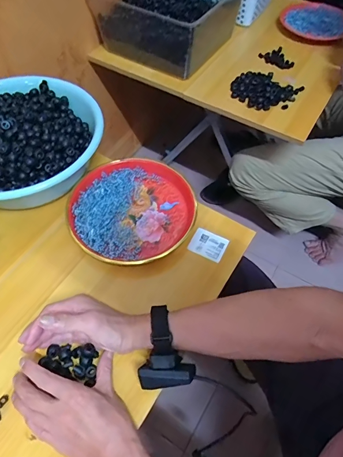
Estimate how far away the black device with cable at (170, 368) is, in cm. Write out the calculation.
Edge pixels: (137, 374), (195, 366)
Actual size ~ 7.6 cm
Size in pixels = sqrt((195 - 137)**2 + (374 - 366)**2) = 59 px
Focal length ~ 340 px
Distance = focal length * actual size / size in pixels = 340 * 7.6 / 59 = 43.8 cm
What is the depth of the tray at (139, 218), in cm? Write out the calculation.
Edge pixels: (66, 210), (197, 210)
Actual size ~ 23.3 cm
Size in pixels = 197 - 66 = 131 px
Distance = focal length * actual size / size in pixels = 340 * 23.3 / 131 = 60.5 cm
